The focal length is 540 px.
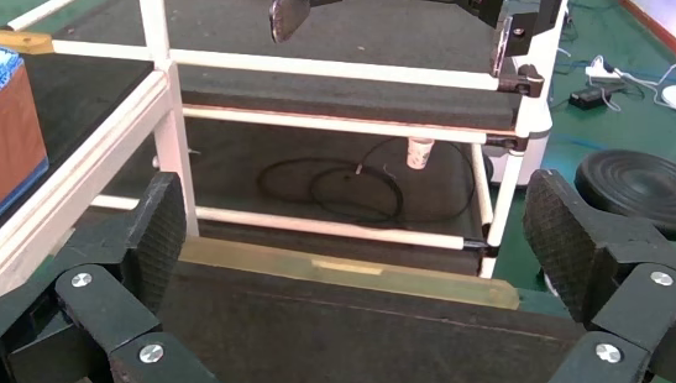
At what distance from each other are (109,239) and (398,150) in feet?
4.95

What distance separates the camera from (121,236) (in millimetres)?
120

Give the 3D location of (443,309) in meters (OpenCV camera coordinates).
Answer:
(0.114, 0.128, 0.599)

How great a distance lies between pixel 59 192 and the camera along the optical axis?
1.387 ft

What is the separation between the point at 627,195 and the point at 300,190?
31.23 inches

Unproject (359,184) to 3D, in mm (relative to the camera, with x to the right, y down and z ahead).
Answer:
(56, -20, 1455)

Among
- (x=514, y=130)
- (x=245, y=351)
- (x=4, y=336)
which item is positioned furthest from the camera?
(x=514, y=130)

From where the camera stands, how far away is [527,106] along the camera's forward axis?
1002 millimetres

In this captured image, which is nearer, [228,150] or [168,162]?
[168,162]

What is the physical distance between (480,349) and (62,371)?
0.52 meters

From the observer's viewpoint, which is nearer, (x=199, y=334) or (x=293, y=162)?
(x=199, y=334)

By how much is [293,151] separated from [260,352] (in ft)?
3.50

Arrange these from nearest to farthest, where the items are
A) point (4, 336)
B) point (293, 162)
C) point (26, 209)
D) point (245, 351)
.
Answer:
point (4, 336), point (26, 209), point (245, 351), point (293, 162)

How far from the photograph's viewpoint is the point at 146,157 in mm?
1594

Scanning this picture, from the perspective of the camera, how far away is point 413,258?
1249 mm

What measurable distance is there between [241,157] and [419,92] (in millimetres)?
646

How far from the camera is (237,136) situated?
1623 millimetres

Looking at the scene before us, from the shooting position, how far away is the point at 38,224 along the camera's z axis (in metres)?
0.40

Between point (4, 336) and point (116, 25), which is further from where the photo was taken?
point (116, 25)

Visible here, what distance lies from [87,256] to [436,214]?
1297mm

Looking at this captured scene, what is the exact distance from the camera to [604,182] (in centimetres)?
132.9

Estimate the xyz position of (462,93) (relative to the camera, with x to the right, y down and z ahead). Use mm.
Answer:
(250, -199, 1080)

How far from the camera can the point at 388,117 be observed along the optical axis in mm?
1045
